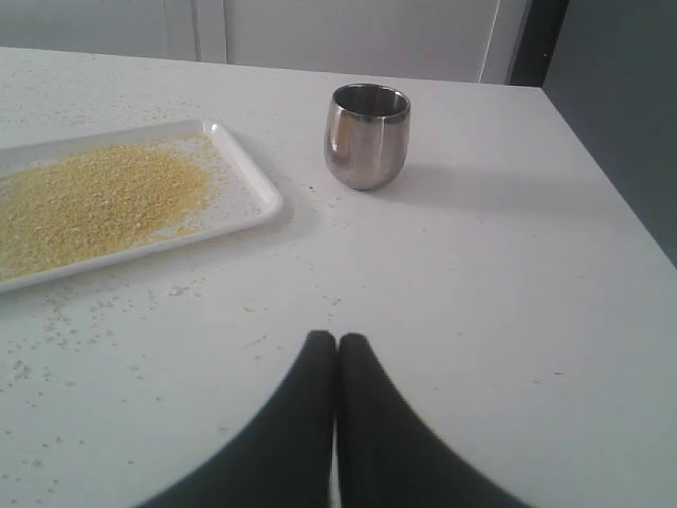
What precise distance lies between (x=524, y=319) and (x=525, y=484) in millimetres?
117

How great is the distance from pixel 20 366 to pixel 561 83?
81.9cm

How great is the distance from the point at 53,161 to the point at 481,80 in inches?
28.40

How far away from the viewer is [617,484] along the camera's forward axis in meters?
0.263

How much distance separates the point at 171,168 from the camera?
18.97 inches

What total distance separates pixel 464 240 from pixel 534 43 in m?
0.606

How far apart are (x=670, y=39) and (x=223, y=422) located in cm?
57.5

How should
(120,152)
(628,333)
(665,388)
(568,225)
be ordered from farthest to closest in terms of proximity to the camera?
1. (120,152)
2. (568,225)
3. (628,333)
4. (665,388)

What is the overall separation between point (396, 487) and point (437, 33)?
93.1 centimetres

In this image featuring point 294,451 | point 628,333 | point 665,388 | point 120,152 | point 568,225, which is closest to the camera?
point 294,451

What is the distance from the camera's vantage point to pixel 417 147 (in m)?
0.545

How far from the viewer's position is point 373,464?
0.216ft

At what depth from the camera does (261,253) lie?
0.395 meters

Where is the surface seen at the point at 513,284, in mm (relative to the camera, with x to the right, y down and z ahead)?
(128, 37, 380)

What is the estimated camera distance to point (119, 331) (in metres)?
0.327

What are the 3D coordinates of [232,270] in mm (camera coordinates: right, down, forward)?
(-76, 27, 378)

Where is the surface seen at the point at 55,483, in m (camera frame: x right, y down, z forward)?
(-0.135, 0.120, 0.252)

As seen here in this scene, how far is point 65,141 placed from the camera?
50.0cm

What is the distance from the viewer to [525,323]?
13.75 inches

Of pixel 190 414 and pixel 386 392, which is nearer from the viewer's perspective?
pixel 386 392

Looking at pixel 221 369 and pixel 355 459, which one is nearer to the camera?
pixel 355 459

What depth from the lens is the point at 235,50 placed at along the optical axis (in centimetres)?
94.7

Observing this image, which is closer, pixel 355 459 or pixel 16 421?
pixel 355 459
